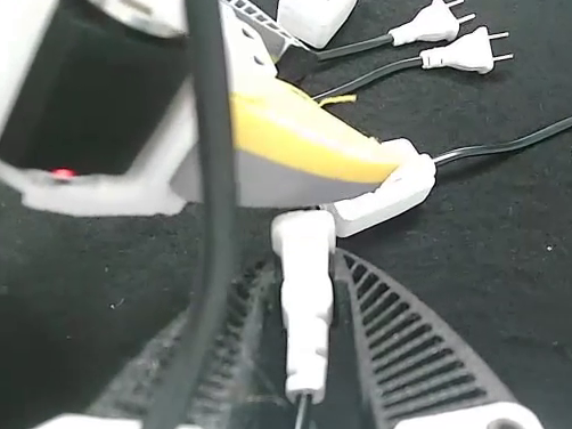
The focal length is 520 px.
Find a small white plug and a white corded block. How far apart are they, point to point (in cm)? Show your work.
Small white plug: pixel (470, 53), depth ≈ 29.0 cm
White corded block: pixel (302, 234), depth ≈ 12.7 cm
Gap in the image plane ≈ 11.9 cm
Depth gap = 29.0 - 12.7 = 16.3 cm
Straight-line distance = √(gap in the image plane² + depth gap²) = √(11.9² + 16.3²) = 20.2 cm
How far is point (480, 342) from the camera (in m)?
0.214
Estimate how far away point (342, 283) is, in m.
0.122
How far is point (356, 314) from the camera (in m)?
0.107
